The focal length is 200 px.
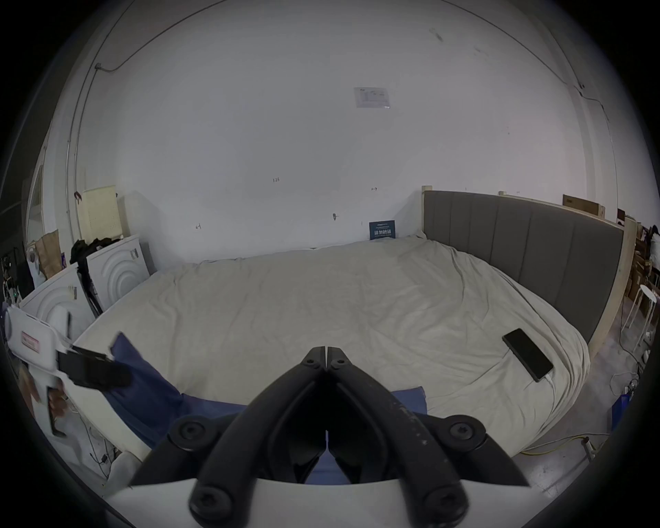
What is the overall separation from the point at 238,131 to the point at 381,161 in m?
0.946

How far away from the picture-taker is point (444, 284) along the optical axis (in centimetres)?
57.7

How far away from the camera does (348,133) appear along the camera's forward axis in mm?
1025

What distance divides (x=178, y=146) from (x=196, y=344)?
54.87 inches

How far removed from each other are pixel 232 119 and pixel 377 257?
125.6 cm

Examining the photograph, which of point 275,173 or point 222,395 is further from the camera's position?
point 275,173

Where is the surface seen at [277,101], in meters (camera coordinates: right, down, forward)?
(-0.334, -1.032, 0.919)

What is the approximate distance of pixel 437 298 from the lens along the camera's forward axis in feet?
1.715

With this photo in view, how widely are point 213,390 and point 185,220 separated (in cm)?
131.4

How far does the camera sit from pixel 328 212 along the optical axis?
1197mm

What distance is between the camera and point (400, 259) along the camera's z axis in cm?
83.4

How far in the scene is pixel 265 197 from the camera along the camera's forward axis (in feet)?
3.754

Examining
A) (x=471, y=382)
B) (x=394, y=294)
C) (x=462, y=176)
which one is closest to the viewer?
(x=471, y=382)

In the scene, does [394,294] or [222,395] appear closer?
[222,395]

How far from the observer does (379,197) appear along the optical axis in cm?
117.5

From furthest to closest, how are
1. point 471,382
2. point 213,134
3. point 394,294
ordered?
point 213,134 > point 394,294 > point 471,382

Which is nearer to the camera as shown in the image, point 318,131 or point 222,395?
point 222,395

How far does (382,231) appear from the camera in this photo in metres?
1.252

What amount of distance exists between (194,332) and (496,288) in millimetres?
948

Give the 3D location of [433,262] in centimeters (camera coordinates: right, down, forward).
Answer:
(43.5, -1.1, 75.1)

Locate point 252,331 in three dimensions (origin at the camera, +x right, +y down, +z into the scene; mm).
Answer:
(-212, 184, 489)

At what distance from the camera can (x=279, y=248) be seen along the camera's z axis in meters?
1.259

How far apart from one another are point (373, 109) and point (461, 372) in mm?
1378
